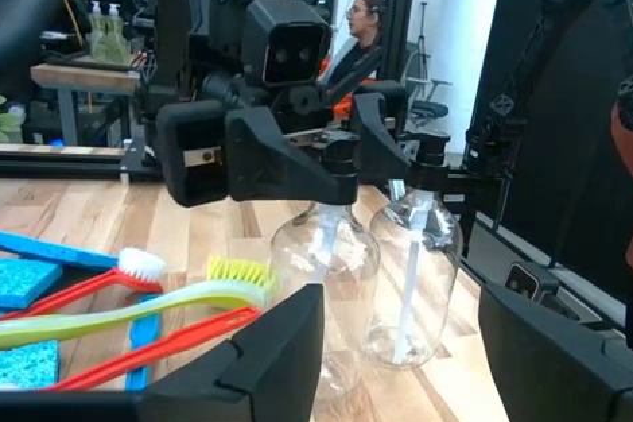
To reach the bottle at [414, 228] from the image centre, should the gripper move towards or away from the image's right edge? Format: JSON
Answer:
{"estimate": "towards"}
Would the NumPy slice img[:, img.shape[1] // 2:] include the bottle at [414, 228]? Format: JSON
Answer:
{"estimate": "yes"}
